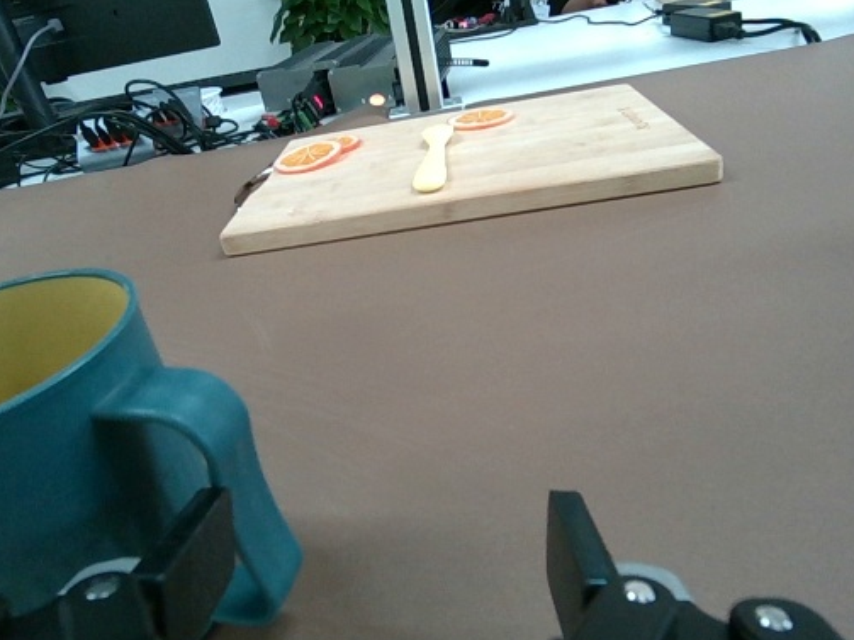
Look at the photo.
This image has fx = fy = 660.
Is my hand over to the right of the cup seen at (44, 447)?
a) Yes b) No
Answer: a
quick one: in the image, would the cutting board seen at (584, 145) go down or up to get to the cup seen at (44, 447)?
a) up b) down
Answer: b
Which way should the gripper move sideways to get away from the cutting board seen at (584, 145), left or right?
a) right b) left
Answer: b
Quick one: is the cutting board seen at (584, 145) farther from the lens than the cup seen at (44, 447), or closer?
a) closer b) farther
Answer: b
